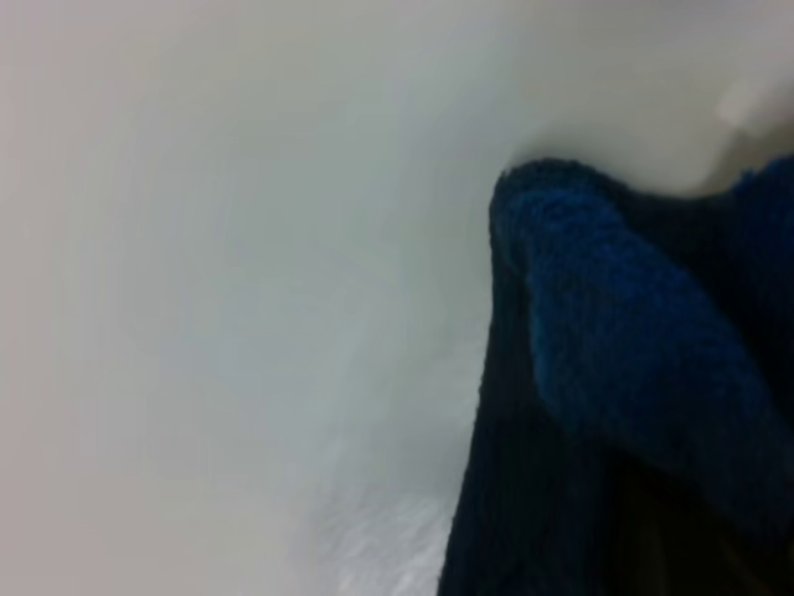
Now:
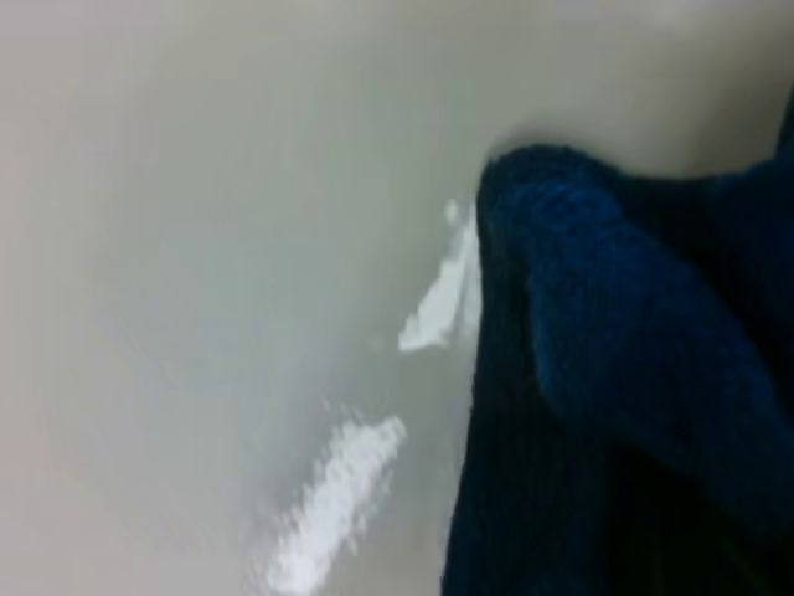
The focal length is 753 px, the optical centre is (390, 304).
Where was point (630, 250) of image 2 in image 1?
moved
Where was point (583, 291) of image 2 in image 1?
moved
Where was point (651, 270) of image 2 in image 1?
moved
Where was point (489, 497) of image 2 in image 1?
moved
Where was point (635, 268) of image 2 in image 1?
moved
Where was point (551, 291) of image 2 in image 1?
moved
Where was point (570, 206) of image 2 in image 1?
moved
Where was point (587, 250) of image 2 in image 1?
moved
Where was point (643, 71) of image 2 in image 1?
out of view
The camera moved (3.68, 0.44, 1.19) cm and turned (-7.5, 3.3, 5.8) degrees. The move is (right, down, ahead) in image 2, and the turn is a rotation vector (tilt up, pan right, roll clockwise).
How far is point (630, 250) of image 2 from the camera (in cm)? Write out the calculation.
In image 1: it moved, so can't triangulate
Estimated depth ≈ 12.0 cm
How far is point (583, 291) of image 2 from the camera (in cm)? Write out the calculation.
In image 1: it moved, so can't triangulate
Estimated depth ≈ 12.0 cm
